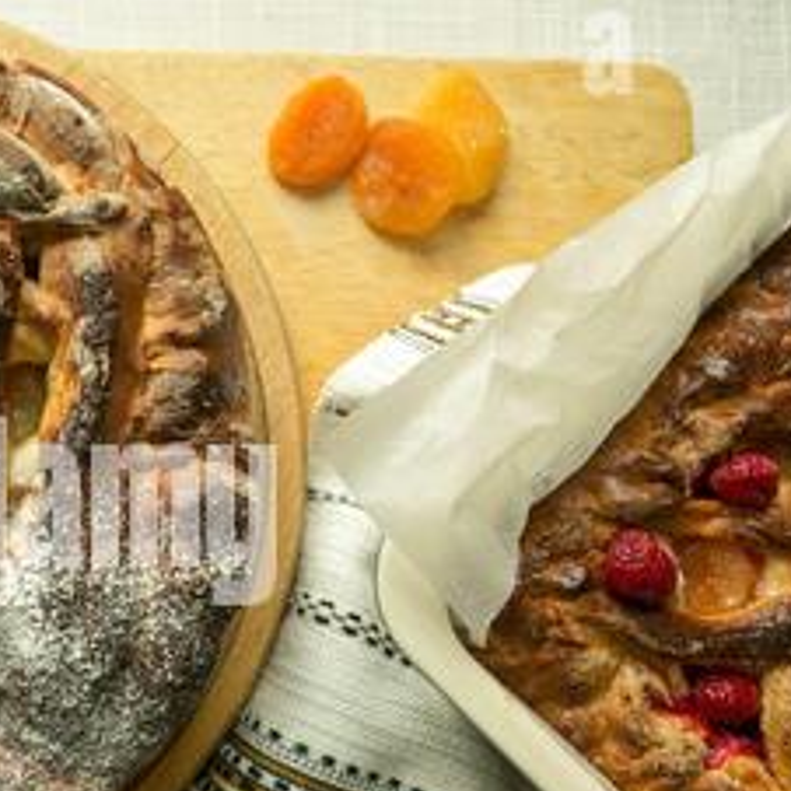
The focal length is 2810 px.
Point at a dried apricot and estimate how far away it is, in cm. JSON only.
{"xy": [467, 127], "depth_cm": 83.9}
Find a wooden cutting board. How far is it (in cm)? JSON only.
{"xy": [218, 127], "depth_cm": 84.5}
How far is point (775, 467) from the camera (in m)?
0.770
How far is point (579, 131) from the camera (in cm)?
84.9
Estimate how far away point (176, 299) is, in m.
0.774
